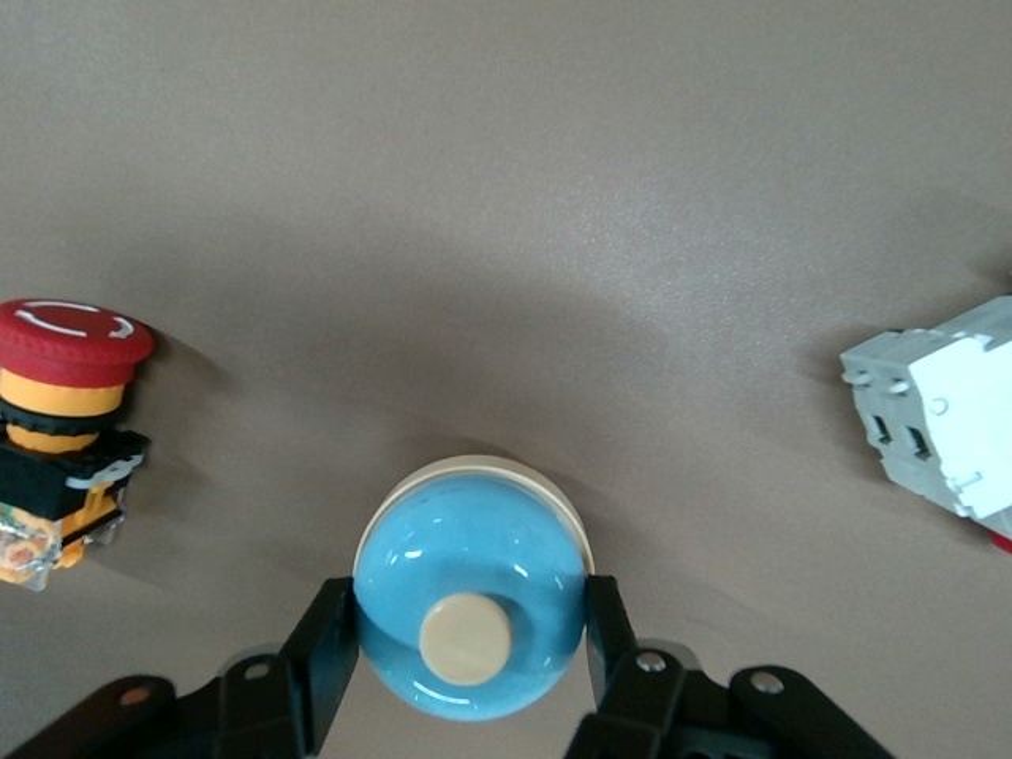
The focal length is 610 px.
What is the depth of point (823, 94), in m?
0.166
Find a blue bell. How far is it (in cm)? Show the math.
Location: (470, 589)
Edge pixels: (352, 571), (584, 605)
Apparent size = √((584 - 352)² + (605 - 571)²) = 234 px
Real size ≈ 5.4 cm
Distance from the camera = focal length · real size / apparent size = 610 · 5.4 / 234 = 14.1 cm
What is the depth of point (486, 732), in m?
0.197
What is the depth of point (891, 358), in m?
0.152
